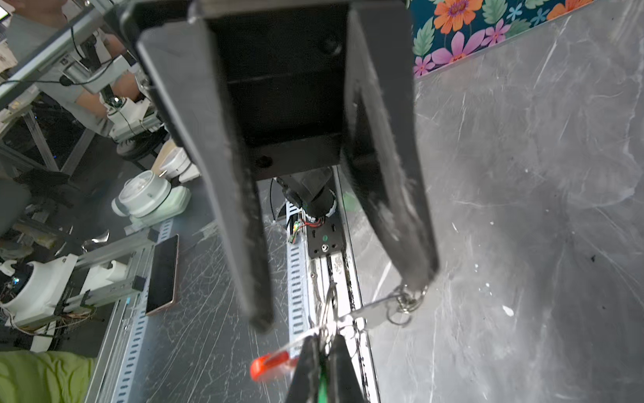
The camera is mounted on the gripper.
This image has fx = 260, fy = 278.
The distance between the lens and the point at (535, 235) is 37.1 cm.
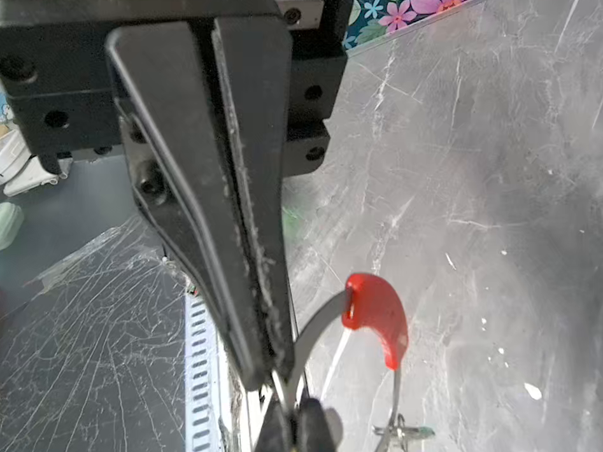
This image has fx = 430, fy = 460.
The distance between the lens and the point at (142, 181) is 12.1 cm.
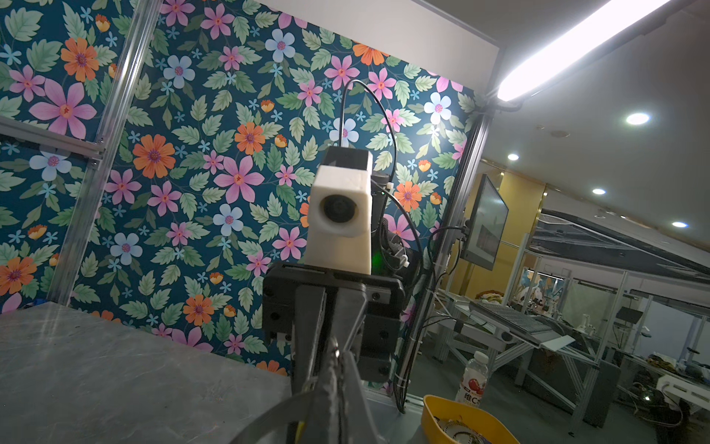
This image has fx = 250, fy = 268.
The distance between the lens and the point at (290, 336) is 19.7 cm.
